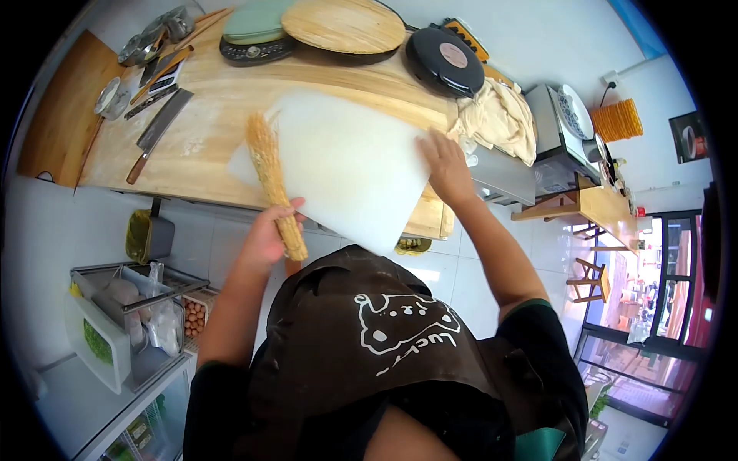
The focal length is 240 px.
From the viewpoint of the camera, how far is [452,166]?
1.296 feet

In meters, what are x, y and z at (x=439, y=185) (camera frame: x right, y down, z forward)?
(0.153, -0.106, 0.419)

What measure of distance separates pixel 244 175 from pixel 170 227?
1.189m

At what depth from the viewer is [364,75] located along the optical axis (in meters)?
0.579

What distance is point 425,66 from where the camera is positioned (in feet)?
1.835

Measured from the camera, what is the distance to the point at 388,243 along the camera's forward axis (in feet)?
1.439

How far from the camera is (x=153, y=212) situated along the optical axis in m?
1.111

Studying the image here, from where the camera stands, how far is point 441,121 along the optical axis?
0.599 metres

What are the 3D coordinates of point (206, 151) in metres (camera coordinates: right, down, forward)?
(-0.407, -0.241, 0.500)

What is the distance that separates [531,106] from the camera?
2.368 feet

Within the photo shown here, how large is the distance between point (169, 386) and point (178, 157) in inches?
41.87

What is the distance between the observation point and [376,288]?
385mm

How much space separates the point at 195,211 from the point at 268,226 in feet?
3.964

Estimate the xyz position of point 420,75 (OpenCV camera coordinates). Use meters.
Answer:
(0.188, -0.506, 0.573)

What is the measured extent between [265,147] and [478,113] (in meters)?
0.636

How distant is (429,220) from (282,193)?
1.220 ft

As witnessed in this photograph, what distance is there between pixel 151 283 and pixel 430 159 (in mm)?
1257

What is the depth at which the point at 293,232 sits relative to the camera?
418 millimetres

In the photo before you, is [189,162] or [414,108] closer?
[189,162]
